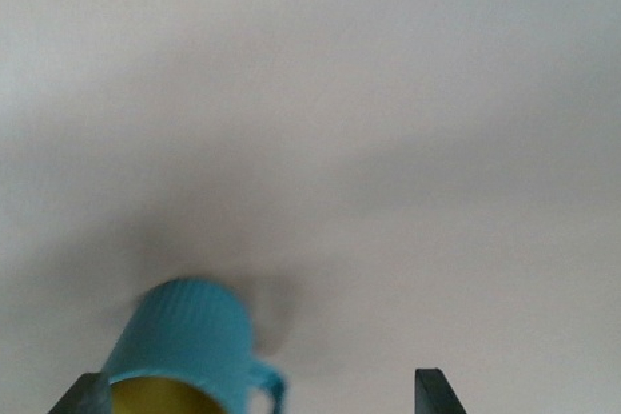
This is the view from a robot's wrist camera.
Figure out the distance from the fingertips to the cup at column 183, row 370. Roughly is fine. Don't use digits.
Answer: sixty-seven millimetres
